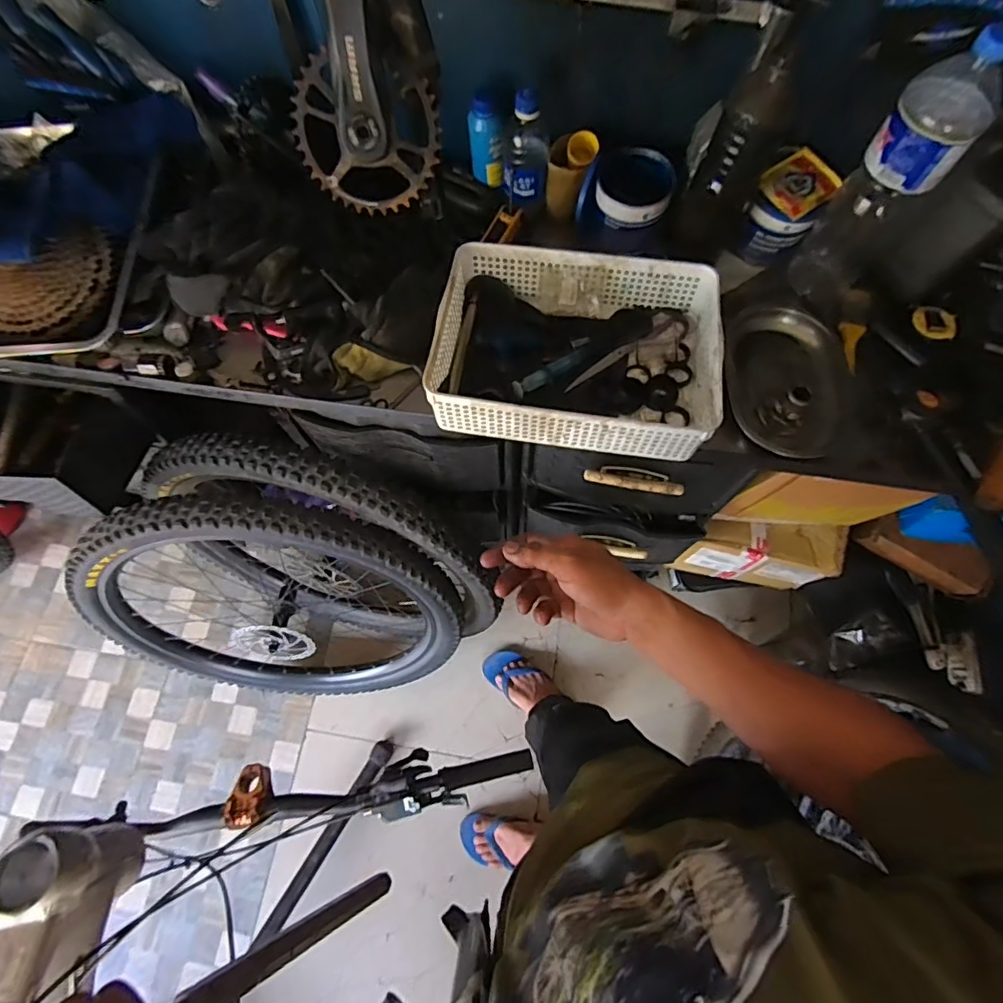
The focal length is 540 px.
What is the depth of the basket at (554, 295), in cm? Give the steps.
Edges: (431, 339), (723, 371)
Real span: about 36.6 cm
Span in pixels = sqrt((723 - 431)^2 + (371 - 339)^2) = 294 px
Depth = focal length * real span / span in pixels = 540 * 36.6 / 294 = 67.2 cm
